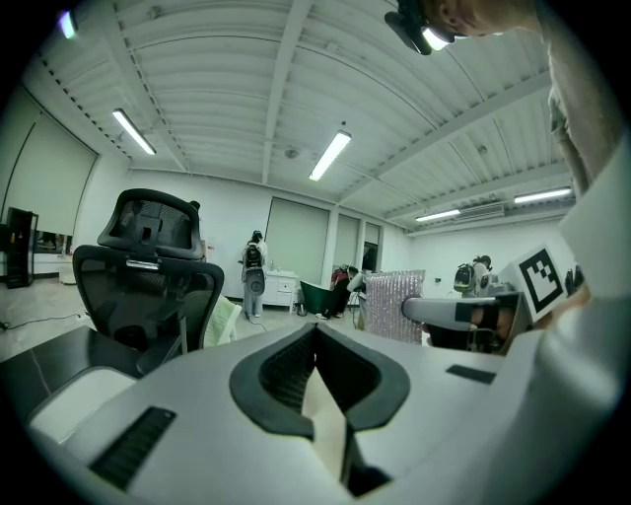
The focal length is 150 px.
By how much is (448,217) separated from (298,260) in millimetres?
4377

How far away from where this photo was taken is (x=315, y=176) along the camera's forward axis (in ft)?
8.00

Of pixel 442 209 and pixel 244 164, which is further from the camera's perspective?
pixel 442 209

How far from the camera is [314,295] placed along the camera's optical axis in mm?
2979

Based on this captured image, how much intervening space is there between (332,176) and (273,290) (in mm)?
2648

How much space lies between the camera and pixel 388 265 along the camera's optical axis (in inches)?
171.58

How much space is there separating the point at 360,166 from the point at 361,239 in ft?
7.18

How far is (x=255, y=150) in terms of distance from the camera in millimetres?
2279

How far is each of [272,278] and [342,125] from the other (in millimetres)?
2820

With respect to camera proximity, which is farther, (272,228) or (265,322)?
(272,228)

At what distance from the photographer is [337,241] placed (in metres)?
4.01

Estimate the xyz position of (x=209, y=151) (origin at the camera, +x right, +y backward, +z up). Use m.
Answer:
(-2.074, -2.235, 1.966)

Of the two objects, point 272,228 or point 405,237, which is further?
point 405,237

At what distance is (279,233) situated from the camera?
353.1cm

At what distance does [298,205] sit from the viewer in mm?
3750

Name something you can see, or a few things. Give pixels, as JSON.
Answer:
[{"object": "black office chair", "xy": [148, 260]}]

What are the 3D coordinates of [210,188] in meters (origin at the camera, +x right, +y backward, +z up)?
(-2.431, -2.900, 1.451)

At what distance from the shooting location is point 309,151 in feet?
6.90
